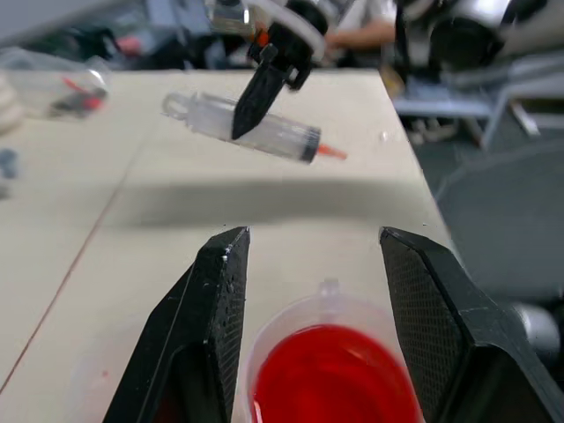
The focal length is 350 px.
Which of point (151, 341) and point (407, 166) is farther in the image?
point (407, 166)

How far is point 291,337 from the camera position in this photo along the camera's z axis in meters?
0.204

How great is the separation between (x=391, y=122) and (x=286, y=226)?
28.4cm

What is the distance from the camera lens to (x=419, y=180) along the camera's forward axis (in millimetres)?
429

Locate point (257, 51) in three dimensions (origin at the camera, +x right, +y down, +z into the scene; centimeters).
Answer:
(-2.0, -13.6, 28.6)

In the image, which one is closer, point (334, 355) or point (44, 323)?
point (334, 355)

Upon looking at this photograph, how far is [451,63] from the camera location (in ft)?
0.960

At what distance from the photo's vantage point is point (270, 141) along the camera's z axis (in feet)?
1.035

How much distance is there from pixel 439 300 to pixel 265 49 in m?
0.264

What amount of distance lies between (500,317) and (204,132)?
0.959 feet

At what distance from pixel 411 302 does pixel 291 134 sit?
0.252 m

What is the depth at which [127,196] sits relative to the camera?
401 millimetres

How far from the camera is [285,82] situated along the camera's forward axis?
299 millimetres

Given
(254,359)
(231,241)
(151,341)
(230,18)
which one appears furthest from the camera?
(230,18)

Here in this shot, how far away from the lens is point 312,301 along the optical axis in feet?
0.637

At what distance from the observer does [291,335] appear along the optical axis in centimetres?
20.4

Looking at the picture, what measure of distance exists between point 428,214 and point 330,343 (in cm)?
23.4

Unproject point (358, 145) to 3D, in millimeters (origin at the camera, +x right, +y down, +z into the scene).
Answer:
(106, -97, 482)

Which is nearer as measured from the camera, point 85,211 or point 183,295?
point 183,295

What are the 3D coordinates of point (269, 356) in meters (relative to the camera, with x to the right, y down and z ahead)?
(-0.007, 0.079, 0.195)

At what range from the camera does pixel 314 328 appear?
0.203 metres

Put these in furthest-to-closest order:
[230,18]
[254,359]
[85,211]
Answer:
[85,211]
[230,18]
[254,359]

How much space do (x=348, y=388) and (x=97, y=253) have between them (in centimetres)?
26.6
